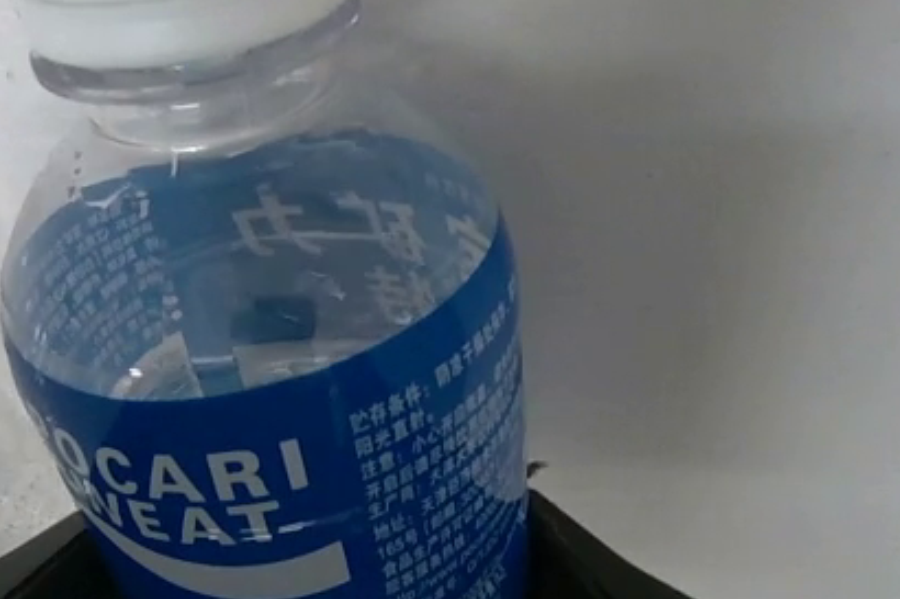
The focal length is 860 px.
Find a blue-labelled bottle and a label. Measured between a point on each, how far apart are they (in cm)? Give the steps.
Blue-labelled bottle: pixel (264, 314), depth ≈ 8.7 cm
Label: pixel (312, 534), depth ≈ 9.4 cm
Offset across the image ≈ 2.4 cm
Depth offset = 9.4 − 8.7 = 0.7 cm
Distance = √(offset across the image² + depth offset²) = √(2.4² + 0.7²) = 2.5 cm
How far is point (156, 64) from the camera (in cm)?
8.5
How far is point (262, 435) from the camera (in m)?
0.086
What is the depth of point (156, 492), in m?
0.092
